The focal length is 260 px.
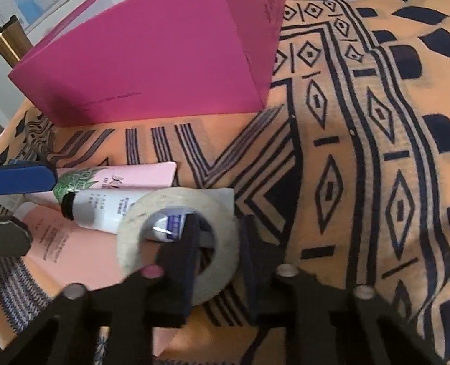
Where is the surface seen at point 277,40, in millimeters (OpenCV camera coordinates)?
(50, -131, 211)

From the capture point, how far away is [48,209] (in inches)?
6.28

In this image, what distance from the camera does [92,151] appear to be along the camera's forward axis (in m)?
0.22

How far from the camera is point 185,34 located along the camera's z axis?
0.13 m

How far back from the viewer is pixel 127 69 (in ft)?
0.55

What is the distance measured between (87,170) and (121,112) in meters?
0.07

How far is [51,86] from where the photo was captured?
206 mm

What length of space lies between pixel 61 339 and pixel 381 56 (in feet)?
0.74

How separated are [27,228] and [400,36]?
1.003 ft

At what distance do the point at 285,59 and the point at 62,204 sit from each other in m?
0.21

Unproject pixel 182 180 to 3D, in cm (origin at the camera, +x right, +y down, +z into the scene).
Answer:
(-2.7, -0.1, 16.2)

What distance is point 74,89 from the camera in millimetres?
204

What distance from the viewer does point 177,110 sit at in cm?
19.9

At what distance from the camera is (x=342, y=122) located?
0.477 ft

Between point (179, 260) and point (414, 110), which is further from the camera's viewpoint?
point (414, 110)

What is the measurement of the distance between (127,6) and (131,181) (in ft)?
0.36

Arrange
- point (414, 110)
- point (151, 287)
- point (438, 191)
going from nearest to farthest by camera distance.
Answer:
point (151, 287) → point (438, 191) → point (414, 110)

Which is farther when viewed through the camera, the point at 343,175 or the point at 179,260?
the point at 343,175

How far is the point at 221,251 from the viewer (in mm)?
116

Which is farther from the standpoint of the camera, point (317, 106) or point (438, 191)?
point (317, 106)

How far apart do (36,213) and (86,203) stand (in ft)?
0.23

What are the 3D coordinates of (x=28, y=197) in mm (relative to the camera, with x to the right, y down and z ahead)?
(-170, 18, 176)

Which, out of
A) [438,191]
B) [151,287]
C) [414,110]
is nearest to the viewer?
[151,287]
